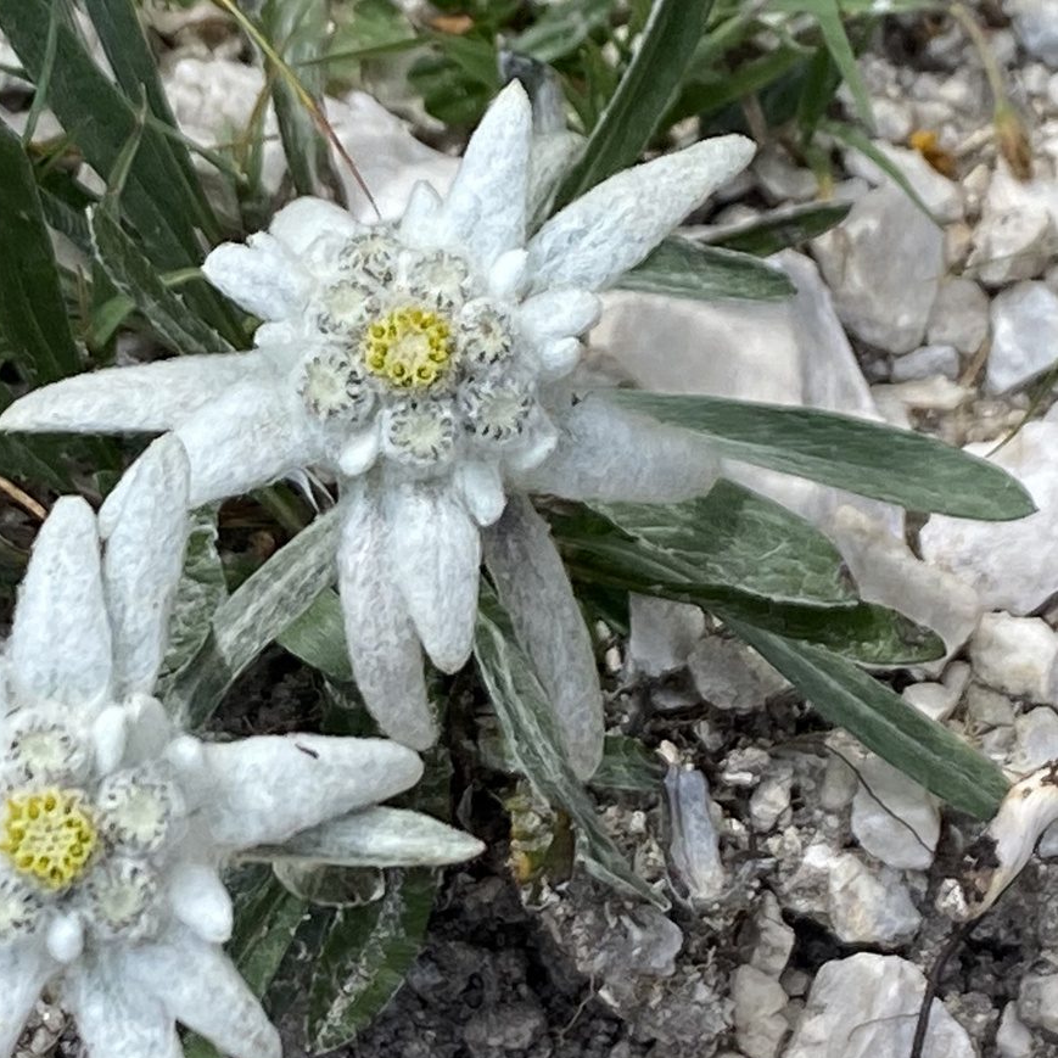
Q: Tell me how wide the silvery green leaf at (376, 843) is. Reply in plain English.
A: About 0.4 centimeters.
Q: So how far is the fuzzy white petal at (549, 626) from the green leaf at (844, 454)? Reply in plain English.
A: That's roughly 2.4 centimeters.
